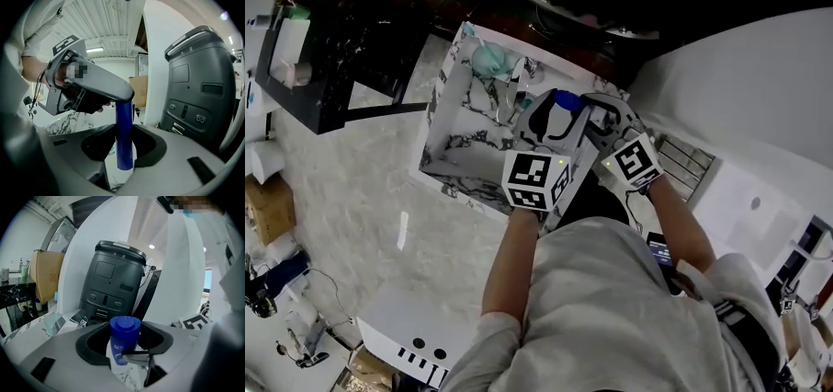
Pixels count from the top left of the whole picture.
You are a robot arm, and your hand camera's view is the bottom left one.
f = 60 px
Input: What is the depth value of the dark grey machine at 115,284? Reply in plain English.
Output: The camera is 46.5 centimetres from the dark grey machine at 115,284.
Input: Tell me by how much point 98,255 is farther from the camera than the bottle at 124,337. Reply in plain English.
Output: Roughly 36.2 centimetres farther from the camera.
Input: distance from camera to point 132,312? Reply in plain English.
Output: 84.4 centimetres, roughly.
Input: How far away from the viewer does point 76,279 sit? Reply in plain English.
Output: About 51.1 centimetres.
